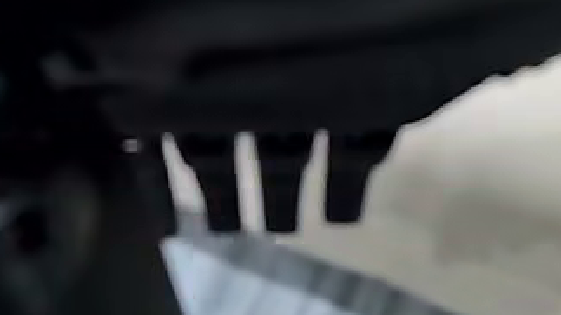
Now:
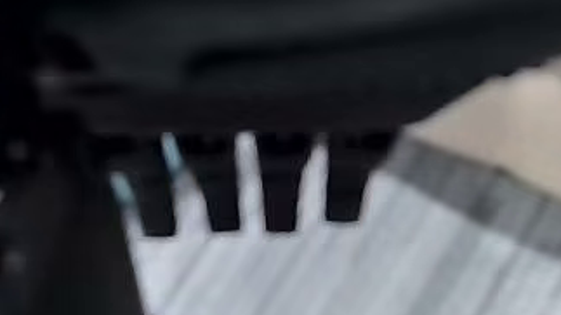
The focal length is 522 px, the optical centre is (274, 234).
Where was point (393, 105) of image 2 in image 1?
on the gripper
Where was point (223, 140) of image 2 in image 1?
on the gripper
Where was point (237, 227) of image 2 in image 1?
on the gripper
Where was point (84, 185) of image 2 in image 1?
on the gripper
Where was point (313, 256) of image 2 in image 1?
out of view
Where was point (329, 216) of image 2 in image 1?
on the gripper
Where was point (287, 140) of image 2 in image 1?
on the gripper
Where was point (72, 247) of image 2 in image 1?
on the gripper
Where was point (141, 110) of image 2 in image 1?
on the gripper
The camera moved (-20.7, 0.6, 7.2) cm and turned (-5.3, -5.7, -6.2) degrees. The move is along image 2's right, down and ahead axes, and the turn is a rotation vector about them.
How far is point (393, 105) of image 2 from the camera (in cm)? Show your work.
Match in image 1: it moves with the camera, so can't triangulate
Estimated depth ≈ 6.3 cm
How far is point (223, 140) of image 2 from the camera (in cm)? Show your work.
Match in image 1: it moves with the camera, so can't triangulate
Estimated depth ≈ 10.2 cm
